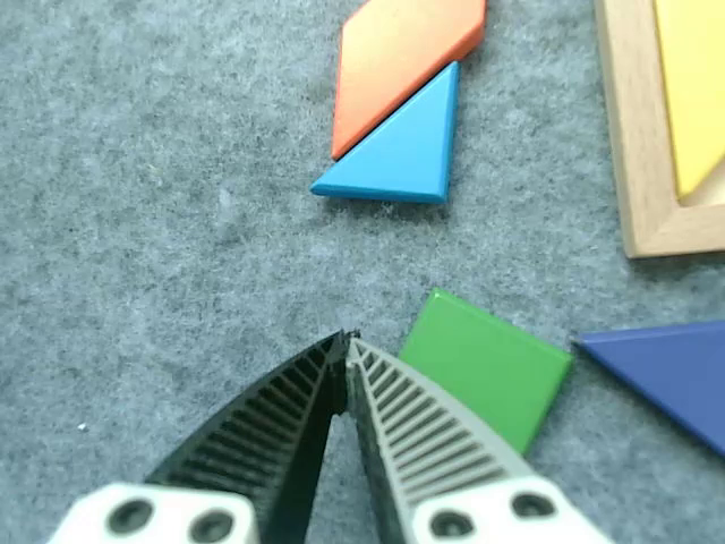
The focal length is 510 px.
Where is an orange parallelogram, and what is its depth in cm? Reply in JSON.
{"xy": [399, 42], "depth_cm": 12.6}
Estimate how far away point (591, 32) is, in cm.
12.6
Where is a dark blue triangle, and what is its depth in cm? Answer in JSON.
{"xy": [673, 365], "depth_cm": 11.2}
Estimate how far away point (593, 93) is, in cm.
12.6
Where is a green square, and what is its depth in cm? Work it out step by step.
Pixel: (506, 374)
Edges: (409, 335), (549, 405)
Apparent size = √((549 − 409)² + (405 − 335)²) = 157 px
True size ≈ 3.5 cm
Depth = focal length × true size / apparent size = 510 × 3.5 / 157 = 11.4 cm
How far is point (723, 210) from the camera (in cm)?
11.2
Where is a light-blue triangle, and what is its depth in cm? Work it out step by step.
Pixel: (401, 163)
Edges: (381, 123), (446, 197)
Apparent size = √((446 − 381)² + (197 − 123)²) = 98 px
True size ≈ 2.5 cm
Depth = focal length × true size / apparent size = 510 × 2.5 / 98 = 13.0 cm
